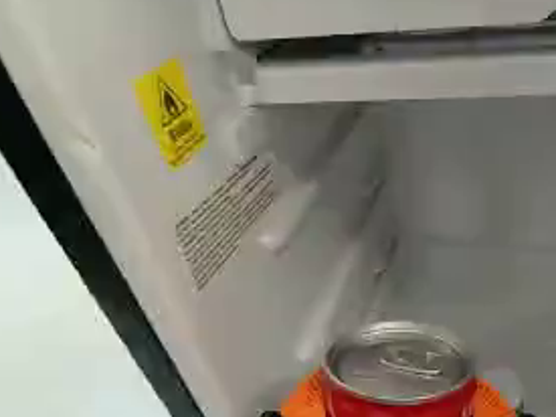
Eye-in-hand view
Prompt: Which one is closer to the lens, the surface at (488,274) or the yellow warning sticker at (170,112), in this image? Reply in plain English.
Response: The yellow warning sticker at (170,112), I think.

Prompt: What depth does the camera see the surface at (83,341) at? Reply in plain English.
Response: Estimated at 115.1 cm.

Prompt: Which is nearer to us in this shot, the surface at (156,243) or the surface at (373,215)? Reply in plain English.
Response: That's the surface at (156,243).

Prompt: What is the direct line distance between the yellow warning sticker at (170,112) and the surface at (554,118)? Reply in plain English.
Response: About 37.6 cm apart.

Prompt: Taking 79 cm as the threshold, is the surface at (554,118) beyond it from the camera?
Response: Nope.

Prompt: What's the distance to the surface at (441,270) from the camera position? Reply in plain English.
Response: 54.8 cm from the camera.

